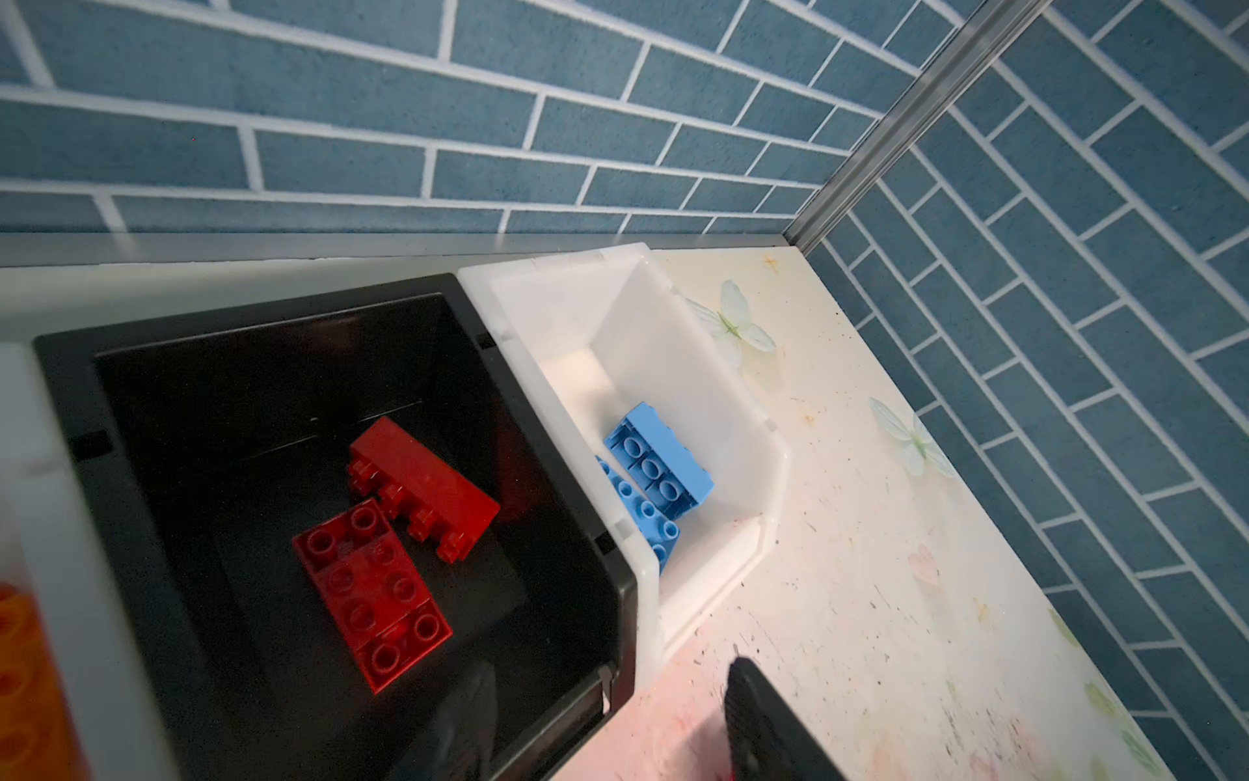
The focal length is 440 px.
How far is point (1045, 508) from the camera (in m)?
0.465
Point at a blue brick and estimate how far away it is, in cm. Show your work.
Pixel: (175, 161)
Edges: (121, 182), (124, 116)
Size in pixels = sqrt((124 - 121)^2 + (182 - 116)^2) = 66 px
Physical size: about 3.0 cm
Distance from the camera = focal length * physical size / size in pixels = 440 * 3.0 / 66 = 20.0 cm
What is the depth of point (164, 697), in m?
0.096
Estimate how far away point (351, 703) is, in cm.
16.4
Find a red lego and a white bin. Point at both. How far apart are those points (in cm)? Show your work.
Red lego: at (397, 470), depth: about 18.4 cm
White bin: at (600, 340), depth: about 29.9 cm
Difference across the image: about 10.8 cm
Depth difference = 29.9 - 18.4 = 11.5 cm
Straight-line distance = sqrt(difference across the image^2 + depth difference^2) = sqrt(10.8^2 + 11.5^2) = 15.8 cm
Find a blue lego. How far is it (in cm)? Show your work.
Pixel: (644, 443)
Edges: (622, 420), (695, 506)
Size in pixels = sqrt((695 - 622)^2 + (506 - 420)^2) = 113 px
Physical size: about 6.4 cm
Distance from the camera = focal length * physical size / size in pixels = 440 * 6.4 / 113 = 24.9 cm
